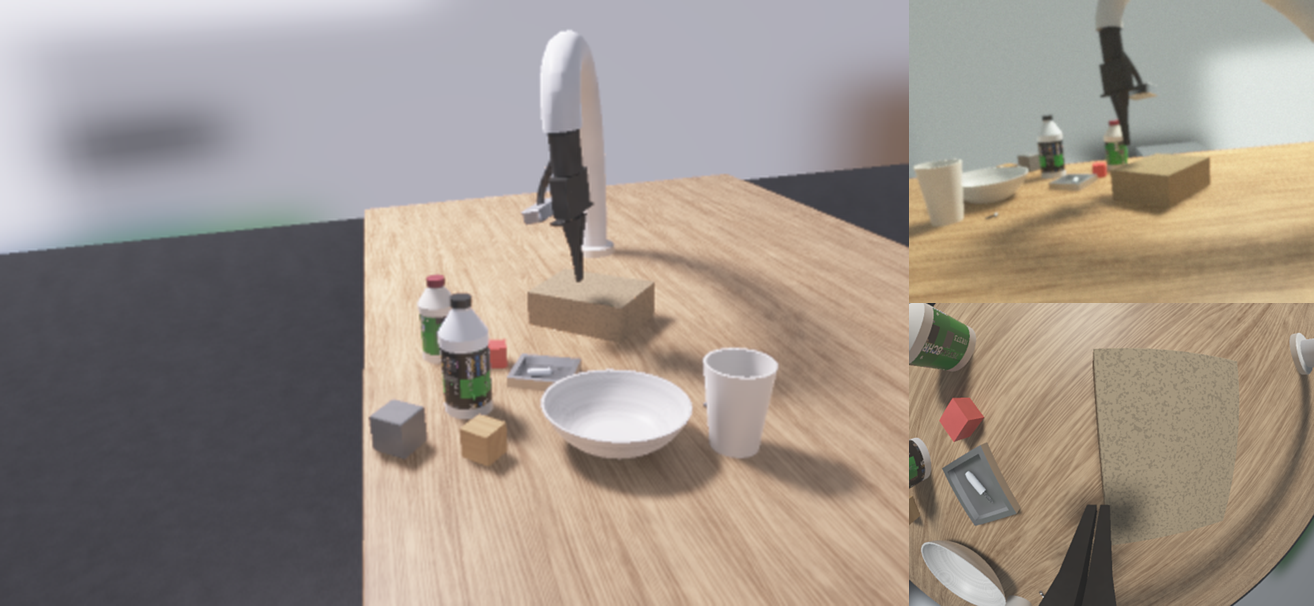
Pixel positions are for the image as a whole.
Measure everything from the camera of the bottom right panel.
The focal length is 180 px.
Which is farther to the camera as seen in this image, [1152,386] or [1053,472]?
[1053,472]

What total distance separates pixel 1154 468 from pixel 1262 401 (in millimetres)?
234

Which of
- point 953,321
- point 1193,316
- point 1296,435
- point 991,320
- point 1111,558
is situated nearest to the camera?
point 1111,558

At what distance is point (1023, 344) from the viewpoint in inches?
6.33

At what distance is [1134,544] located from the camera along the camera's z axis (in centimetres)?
24.8

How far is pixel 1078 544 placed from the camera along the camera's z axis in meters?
0.070

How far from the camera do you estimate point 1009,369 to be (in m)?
0.167

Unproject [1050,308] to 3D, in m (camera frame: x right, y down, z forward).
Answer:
(-0.070, -0.167, 0.152)

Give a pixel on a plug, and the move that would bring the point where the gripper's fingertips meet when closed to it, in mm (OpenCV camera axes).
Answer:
[977,486], offset (-161, 6, 74)

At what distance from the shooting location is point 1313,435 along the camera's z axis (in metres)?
0.251

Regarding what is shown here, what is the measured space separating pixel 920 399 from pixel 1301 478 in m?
0.788

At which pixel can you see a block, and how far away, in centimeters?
(961, 418), 14.2 centimeters

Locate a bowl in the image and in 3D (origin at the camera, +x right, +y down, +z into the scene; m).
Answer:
[963, 573], at (-0.307, 0.247, 0.231)

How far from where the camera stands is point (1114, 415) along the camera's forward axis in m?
0.133

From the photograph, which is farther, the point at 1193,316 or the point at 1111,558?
the point at 1193,316

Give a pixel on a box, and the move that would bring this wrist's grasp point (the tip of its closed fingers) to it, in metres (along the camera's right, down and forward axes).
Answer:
(1164, 439), offset (0.051, -0.046, 0.032)

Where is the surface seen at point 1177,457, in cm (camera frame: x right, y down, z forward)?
(5.6, 0.2, 14.8)

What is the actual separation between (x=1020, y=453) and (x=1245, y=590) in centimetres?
80.2

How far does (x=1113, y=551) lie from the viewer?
247mm

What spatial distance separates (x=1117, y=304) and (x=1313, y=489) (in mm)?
711

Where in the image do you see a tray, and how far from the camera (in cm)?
[969,496], 19.6 cm

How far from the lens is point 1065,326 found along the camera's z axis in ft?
0.530
